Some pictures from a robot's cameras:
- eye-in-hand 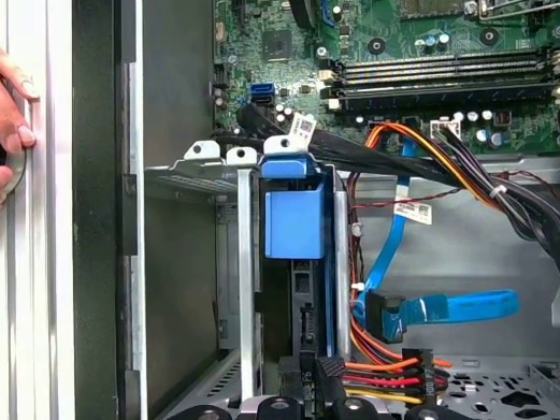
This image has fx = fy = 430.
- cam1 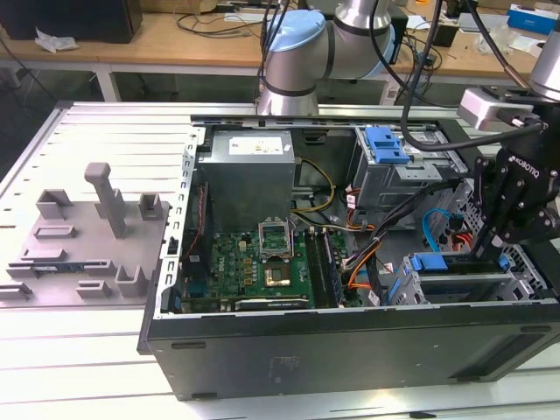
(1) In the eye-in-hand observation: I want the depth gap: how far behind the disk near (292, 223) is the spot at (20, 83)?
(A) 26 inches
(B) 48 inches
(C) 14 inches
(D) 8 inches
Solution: (D) 8 inches
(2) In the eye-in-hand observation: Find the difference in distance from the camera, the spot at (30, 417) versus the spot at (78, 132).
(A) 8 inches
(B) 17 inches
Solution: (A) 8 inches
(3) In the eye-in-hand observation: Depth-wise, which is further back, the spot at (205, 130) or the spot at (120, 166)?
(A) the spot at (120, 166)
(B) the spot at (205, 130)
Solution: (B) the spot at (205, 130)
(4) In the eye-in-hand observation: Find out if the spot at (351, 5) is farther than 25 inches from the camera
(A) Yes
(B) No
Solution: (B) No
